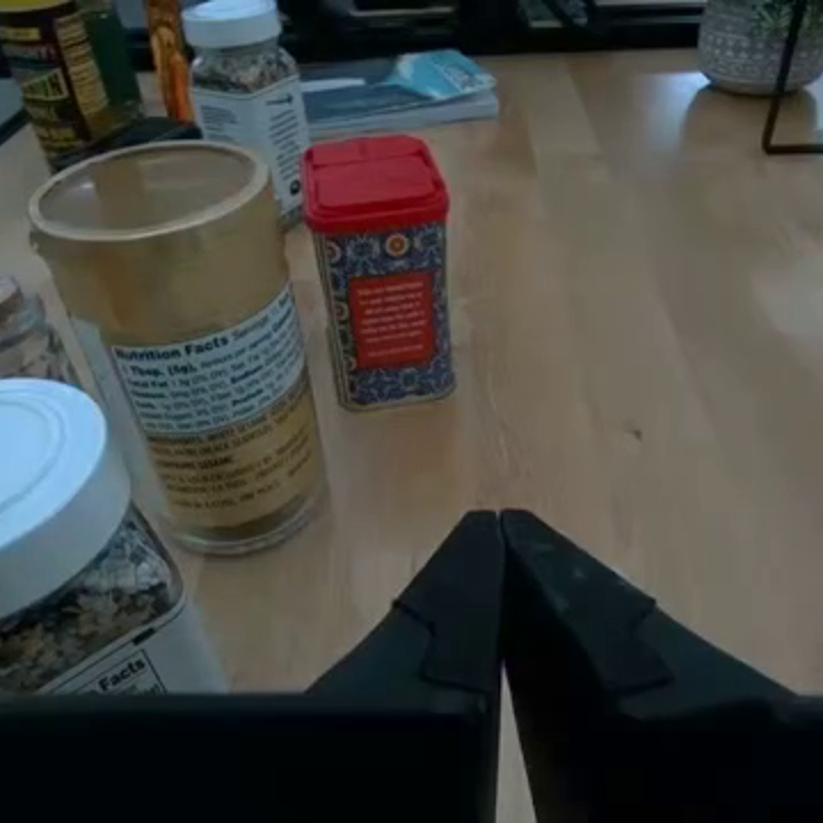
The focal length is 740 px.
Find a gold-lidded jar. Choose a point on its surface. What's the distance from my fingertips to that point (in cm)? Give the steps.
Where the fingertips would meet: at (499, 540), depth: about 10.9 cm
Gold-lidded jar: at (156, 236), depth: about 16.3 cm
Ahead = object depth - fingertip depth = 16.3 - 10.9 = 5.4 cm
Right of the fingertips: about -7.1 cm
Down from the fingertips: about -5.8 cm
Total distance = sqrt(ahead^2 + right^2 + down^2) = sqrt(5.4^2 + (-7.1)^2 + (-5.8)^2) = 10.6 cm
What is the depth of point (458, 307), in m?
0.339
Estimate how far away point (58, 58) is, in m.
0.445
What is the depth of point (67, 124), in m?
0.469
